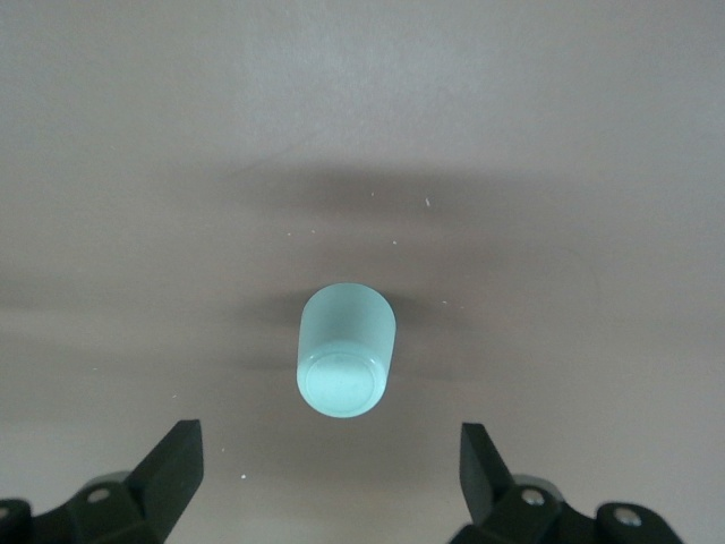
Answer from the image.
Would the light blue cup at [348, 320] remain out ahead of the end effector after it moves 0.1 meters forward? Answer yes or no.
yes

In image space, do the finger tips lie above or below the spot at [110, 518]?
above

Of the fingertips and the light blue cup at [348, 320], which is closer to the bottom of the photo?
the fingertips

